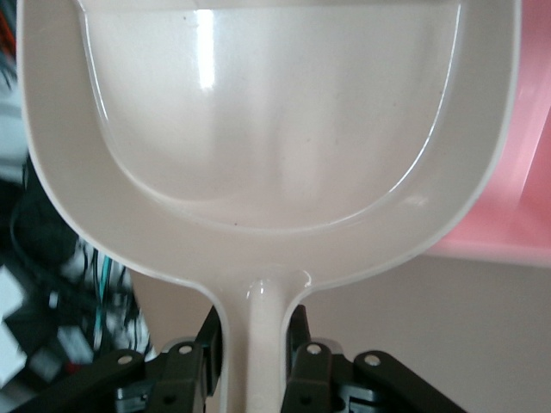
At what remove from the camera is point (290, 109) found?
207 millimetres

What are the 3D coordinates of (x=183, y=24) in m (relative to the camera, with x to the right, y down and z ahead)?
(-0.057, -0.112, 0.199)

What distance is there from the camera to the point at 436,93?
196 millimetres

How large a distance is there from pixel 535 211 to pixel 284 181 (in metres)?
0.296

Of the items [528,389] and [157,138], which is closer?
[157,138]

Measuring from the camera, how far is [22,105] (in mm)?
159

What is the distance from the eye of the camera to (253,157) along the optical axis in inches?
8.31

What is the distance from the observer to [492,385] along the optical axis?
499 millimetres

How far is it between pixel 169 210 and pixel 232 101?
78 mm

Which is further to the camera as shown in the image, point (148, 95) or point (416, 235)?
point (148, 95)

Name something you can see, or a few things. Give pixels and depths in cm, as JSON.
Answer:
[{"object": "bin", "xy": [535, 172], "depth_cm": 35.2}, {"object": "dustpan", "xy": [267, 129], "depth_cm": 20.9}]

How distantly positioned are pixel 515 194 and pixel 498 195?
18 millimetres

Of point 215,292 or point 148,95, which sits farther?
point 148,95

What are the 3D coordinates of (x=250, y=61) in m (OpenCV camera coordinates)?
(-0.017, -0.091, 0.203)

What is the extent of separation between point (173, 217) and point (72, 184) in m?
0.055

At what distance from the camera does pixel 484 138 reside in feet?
0.537

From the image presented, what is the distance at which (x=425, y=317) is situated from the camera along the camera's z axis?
0.480 meters

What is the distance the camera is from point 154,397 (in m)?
0.086
